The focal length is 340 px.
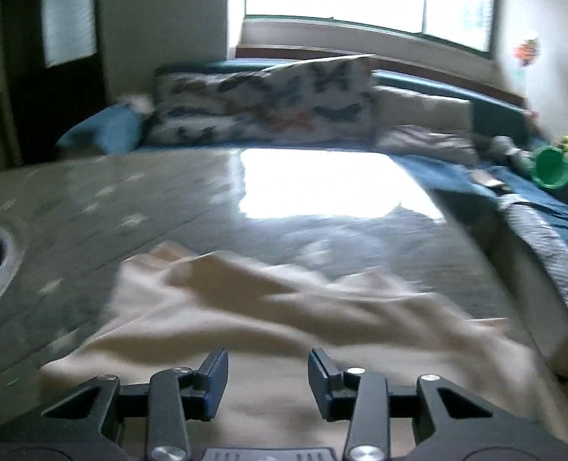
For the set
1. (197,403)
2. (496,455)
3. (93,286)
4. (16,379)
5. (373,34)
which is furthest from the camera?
(373,34)

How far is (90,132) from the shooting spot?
1152mm

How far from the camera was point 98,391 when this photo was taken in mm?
73

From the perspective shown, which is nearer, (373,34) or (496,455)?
(496,455)

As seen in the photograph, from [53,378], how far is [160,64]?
203.9 cm

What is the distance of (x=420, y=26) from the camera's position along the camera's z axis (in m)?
2.20

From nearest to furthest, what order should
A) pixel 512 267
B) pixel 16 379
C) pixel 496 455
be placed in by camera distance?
1. pixel 496 455
2. pixel 16 379
3. pixel 512 267

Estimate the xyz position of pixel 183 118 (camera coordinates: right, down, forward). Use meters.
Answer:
(-0.482, -0.563, 1.560)

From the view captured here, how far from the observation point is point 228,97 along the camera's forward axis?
1618mm

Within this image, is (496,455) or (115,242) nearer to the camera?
(496,455)

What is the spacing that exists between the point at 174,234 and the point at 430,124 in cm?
170.7

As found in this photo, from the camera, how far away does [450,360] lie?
18.2 cm

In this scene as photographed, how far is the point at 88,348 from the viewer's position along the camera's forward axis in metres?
0.16

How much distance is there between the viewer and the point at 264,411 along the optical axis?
0.493 ft

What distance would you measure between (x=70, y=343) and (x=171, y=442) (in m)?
0.19

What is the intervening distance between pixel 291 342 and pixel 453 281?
0.557 feet

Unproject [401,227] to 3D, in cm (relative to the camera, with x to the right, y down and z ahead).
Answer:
(12.3, -0.5, 34.0)

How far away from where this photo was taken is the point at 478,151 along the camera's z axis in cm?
170.9

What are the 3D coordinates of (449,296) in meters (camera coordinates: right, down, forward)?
(0.137, 0.051, 0.253)

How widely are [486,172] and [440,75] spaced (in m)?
0.97

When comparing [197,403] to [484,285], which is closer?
[197,403]

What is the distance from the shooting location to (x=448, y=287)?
10.34 inches

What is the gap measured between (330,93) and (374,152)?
38.3cm
